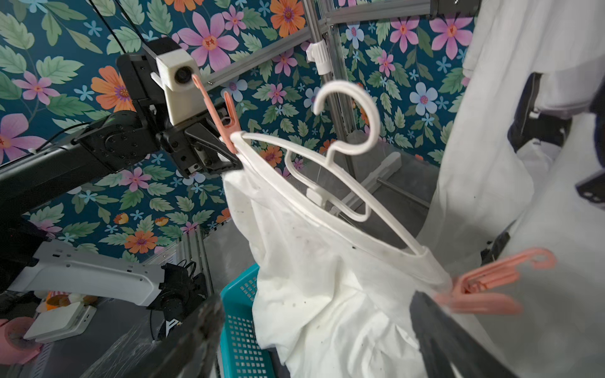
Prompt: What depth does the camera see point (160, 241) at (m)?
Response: Around 0.774m.

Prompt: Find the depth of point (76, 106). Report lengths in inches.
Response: Around 20.6in.

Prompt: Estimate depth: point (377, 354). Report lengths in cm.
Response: Around 29.9cm.

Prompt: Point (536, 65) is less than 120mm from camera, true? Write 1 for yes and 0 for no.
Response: 0

